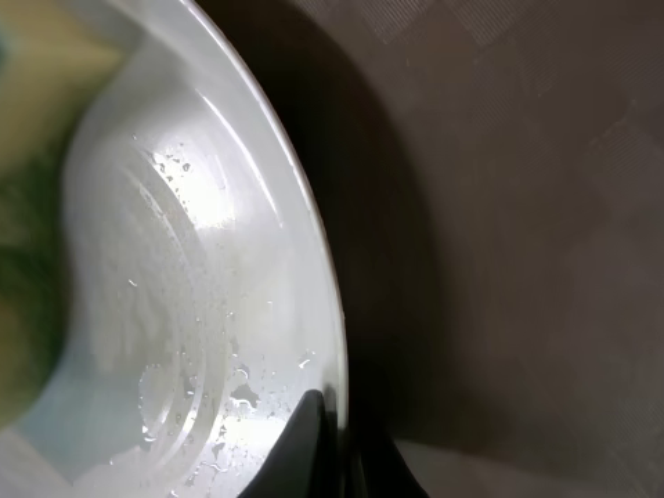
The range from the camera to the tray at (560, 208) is 8.0cm.
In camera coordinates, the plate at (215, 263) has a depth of 10.4cm.
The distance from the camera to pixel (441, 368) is 9.1cm.
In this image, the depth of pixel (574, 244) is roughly 8.0cm.
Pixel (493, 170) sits 8.2cm from the camera.
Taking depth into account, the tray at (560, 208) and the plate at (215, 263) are 7.3cm apart.
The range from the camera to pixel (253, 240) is 9.9cm.
